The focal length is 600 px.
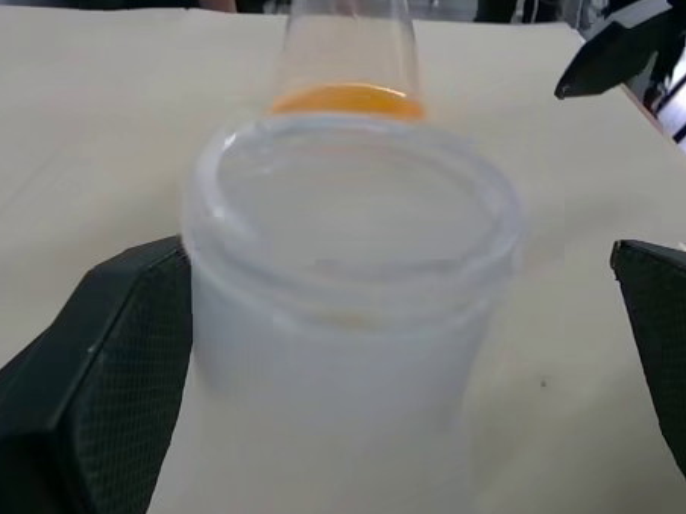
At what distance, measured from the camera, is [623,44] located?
207 millimetres

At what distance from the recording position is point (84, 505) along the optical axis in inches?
2.47

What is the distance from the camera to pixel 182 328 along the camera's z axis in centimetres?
8.8

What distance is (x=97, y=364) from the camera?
0.064 meters

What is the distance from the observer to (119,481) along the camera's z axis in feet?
0.223

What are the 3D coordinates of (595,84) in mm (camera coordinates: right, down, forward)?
(97, -66, 221)

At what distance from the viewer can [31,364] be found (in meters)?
0.063

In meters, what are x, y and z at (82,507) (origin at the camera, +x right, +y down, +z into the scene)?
(-0.026, 0.025, 0.063)

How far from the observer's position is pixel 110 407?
0.066 meters

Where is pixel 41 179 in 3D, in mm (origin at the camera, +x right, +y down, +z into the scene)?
(-183, -47, 368)

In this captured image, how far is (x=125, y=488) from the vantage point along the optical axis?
0.228 ft

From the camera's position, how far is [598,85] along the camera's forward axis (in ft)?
0.729
